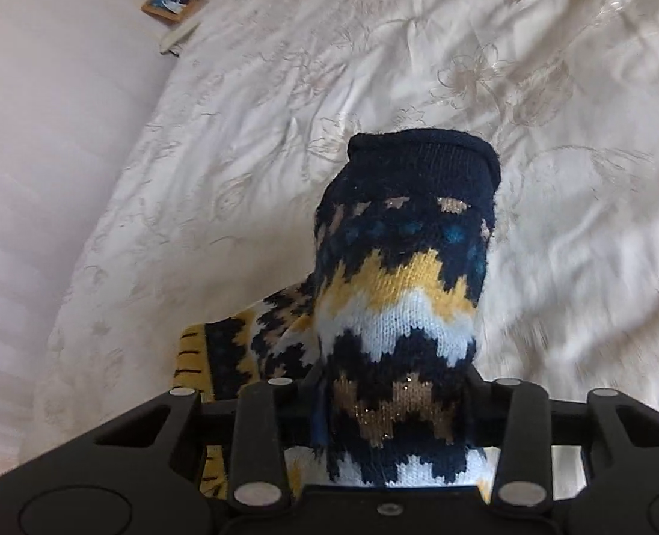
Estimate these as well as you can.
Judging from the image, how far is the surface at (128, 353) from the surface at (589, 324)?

0.450 m

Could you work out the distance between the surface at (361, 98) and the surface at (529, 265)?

0.235 m

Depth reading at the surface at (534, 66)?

0.265 m

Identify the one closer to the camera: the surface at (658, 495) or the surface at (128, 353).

the surface at (658, 495)

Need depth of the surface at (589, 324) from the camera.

0.177 m

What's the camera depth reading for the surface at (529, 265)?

0.211 m

